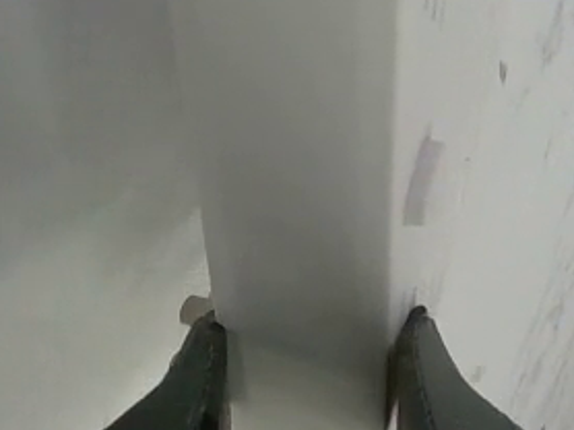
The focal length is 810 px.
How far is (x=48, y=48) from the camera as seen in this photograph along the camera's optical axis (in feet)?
0.474

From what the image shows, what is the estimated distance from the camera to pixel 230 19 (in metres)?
0.104

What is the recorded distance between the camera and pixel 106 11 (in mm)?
152

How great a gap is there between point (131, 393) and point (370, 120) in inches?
4.25

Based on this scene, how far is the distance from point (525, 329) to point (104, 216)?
29.7cm

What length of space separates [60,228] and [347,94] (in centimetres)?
7.6

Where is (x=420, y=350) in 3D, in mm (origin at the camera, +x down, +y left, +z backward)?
(20, -20, -120)

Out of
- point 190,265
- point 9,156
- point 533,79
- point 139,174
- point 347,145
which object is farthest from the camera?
point 533,79

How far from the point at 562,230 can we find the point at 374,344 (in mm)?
306

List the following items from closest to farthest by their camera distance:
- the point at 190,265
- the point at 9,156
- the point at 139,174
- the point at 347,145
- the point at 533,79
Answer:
the point at 347,145 < the point at 9,156 < the point at 139,174 < the point at 190,265 < the point at 533,79

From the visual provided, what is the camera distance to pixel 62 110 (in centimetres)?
15.1

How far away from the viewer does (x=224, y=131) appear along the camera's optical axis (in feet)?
0.369

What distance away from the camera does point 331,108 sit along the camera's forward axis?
108 millimetres

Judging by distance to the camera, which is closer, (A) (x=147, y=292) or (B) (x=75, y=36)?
(B) (x=75, y=36)

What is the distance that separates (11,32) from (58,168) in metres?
0.027

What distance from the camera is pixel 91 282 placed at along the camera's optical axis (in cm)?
16.9

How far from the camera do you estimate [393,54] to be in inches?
4.07

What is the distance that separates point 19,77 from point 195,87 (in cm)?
4.6

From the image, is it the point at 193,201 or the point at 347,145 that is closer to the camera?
the point at 347,145

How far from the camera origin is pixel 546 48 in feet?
1.048

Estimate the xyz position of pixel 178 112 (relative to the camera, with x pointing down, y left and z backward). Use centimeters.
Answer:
(-2.2, 2.3, -17.4)

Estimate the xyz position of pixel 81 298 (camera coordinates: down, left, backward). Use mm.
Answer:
(17, 42, -168)

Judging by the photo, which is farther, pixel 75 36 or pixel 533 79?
pixel 533 79
